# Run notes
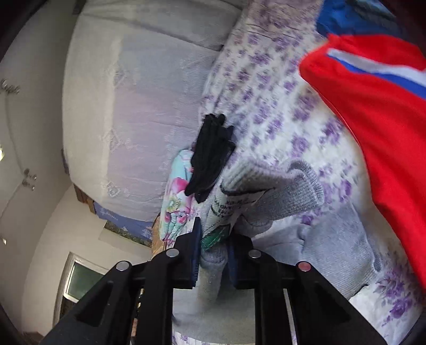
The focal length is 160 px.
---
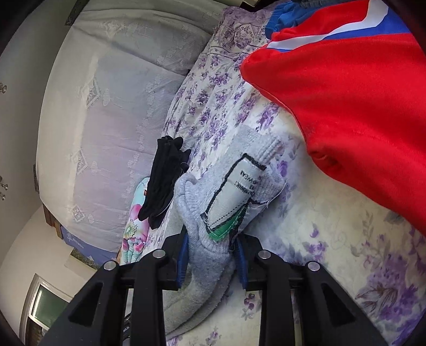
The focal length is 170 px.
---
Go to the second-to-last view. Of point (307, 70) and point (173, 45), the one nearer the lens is point (307, 70).
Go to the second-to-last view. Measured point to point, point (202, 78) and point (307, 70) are 590 mm apart.
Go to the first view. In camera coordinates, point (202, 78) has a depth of 643 mm.
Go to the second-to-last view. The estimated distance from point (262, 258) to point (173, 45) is 799 mm.
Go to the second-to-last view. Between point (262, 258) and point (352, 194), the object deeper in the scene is point (352, 194).
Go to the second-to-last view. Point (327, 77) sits 139 mm from the camera.
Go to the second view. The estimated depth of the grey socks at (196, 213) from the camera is 109 mm.
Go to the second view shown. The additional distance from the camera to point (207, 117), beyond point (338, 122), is 499 mm.
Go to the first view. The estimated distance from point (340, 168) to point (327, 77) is 119 mm.
